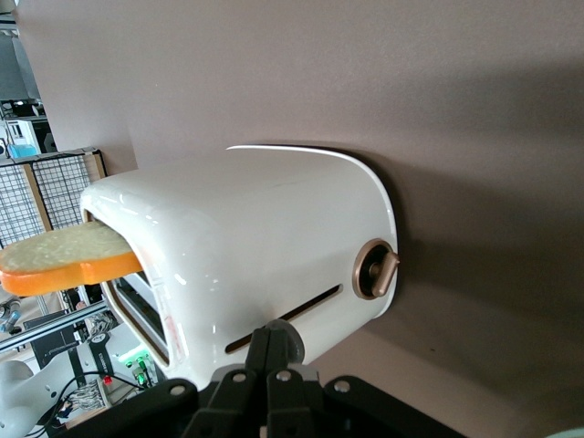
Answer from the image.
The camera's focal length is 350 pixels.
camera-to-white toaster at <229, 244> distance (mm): 167
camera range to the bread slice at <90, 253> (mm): 204
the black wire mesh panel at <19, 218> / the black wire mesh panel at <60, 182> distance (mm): 122
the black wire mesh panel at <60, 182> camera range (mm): 843
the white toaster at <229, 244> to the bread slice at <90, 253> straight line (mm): 96
